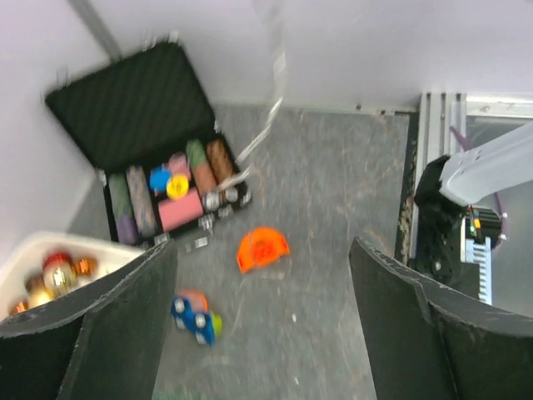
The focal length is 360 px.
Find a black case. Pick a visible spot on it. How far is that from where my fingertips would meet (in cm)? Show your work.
Where the fingertips would meet: pixel (264, 246), depth ≈ 14.9 cm
Black case: pixel (132, 110), depth ≈ 76.2 cm
Forward = object depth - fingertip depth = 76.2 - 14.9 = 61.3 cm
Right of the fingertips ≈ -28.9 cm
Down from the fingertips ≈ -21.2 cm
Distance = √(forward² + right² + down²) = √(61.3² + (-28.9)² + (-21.2)²) = 71.0 cm
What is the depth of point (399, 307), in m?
0.095
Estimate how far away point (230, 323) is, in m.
0.641
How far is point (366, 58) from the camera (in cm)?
74.5
